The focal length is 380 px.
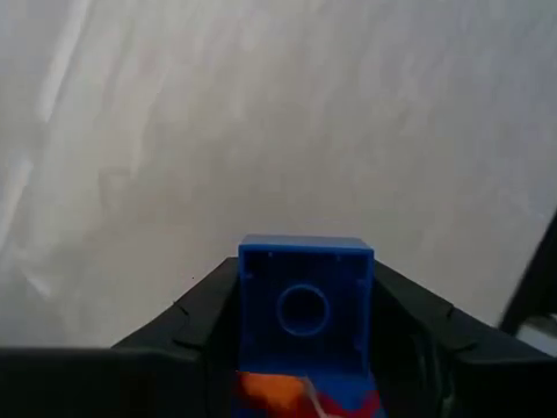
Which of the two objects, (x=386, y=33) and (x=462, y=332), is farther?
(x=386, y=33)

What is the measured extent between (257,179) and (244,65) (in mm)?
67

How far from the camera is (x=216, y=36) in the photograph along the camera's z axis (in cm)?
21.2

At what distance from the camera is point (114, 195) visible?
21.0cm

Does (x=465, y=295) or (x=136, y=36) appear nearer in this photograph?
(x=136, y=36)

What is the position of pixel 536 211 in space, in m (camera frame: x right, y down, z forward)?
(0.196, 0.002, 0.299)

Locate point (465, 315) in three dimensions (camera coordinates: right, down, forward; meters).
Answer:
(0.034, 0.019, 0.071)

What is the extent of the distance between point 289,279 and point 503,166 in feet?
0.852

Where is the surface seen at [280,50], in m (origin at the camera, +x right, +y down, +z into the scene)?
(0.001, -0.094, 0.224)

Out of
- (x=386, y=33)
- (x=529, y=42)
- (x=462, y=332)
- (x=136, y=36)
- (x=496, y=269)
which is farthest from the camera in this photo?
(x=496, y=269)

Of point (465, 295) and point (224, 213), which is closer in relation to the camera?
point (224, 213)

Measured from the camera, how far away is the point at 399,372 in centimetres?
7.3

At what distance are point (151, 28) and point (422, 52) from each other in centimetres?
17.0

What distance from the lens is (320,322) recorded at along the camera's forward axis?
8.3 centimetres

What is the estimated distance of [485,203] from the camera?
0.932ft

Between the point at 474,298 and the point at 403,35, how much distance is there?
0.199 meters

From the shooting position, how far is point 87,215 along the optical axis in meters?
0.207

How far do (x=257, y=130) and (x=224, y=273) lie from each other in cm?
14.9

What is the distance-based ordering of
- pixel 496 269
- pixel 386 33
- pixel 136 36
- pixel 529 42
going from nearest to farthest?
1. pixel 136 36
2. pixel 386 33
3. pixel 529 42
4. pixel 496 269

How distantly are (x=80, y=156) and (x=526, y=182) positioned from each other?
1.010ft

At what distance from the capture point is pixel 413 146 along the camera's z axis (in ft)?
0.851

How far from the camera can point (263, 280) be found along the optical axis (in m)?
0.084

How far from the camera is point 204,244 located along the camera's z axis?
0.229 m
